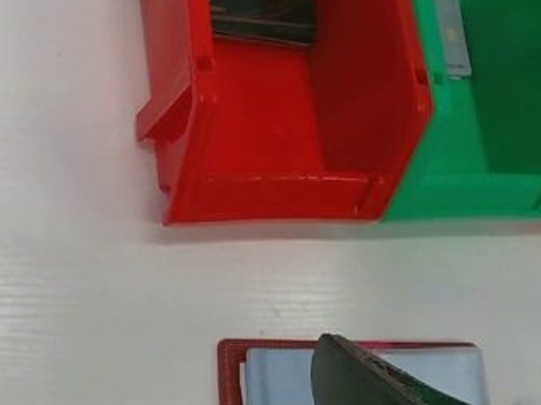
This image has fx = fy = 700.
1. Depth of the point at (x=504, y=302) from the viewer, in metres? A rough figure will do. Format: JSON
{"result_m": 0.45}
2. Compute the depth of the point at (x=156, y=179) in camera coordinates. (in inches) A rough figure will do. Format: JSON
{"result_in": 14}
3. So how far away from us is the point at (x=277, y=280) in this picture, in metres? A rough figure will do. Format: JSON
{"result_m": 0.37}
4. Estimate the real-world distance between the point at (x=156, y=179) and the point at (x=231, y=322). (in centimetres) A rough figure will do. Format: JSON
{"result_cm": 8}
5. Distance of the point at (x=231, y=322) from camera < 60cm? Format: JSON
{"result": true}
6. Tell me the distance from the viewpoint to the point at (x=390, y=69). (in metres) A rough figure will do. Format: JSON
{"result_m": 0.36}
